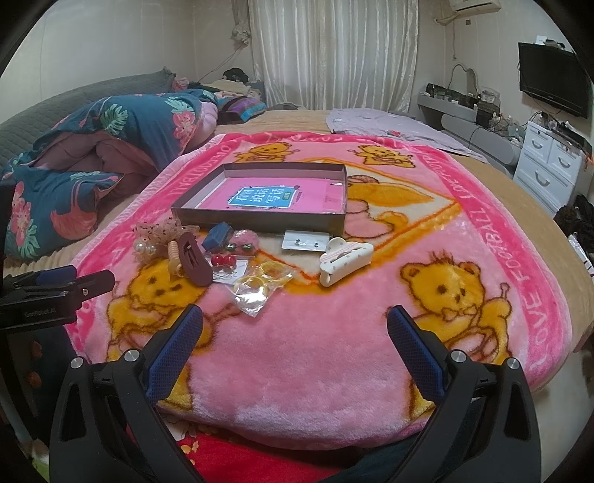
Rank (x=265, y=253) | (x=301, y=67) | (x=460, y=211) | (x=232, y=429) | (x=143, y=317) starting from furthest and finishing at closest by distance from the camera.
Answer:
(x=301, y=67) > (x=460, y=211) > (x=265, y=253) > (x=143, y=317) > (x=232, y=429)

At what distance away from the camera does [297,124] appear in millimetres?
1095

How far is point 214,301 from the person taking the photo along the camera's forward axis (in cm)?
24.2

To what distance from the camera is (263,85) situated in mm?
2249

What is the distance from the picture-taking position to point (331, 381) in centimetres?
18.0

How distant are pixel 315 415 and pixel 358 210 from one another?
33.3 cm

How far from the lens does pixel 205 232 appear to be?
0.36 m

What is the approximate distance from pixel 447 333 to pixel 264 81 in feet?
9.87

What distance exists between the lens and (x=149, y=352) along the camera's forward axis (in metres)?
0.07

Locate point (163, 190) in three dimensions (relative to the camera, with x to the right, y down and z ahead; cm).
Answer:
(-35.4, -14.6, 53.1)

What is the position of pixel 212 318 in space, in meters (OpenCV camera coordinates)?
(-0.089, 0.081, 0.225)

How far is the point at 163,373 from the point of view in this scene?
6.4cm

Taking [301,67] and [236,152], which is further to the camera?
[301,67]

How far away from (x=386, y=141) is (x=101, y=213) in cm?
100.0

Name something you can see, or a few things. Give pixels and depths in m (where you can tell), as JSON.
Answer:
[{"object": "earring card", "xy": [305, 240], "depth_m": 0.319}, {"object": "pearl clip", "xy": [145, 250], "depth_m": 0.298}, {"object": "shallow grey box", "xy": [260, 221], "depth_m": 0.338}, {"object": "lilac cloth", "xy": [390, 125]}, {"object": "folded floral quilt", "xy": [93, 160]}, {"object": "wall television", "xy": [553, 76]}]

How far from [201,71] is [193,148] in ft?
7.64

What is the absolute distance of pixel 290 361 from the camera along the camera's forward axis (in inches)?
7.71
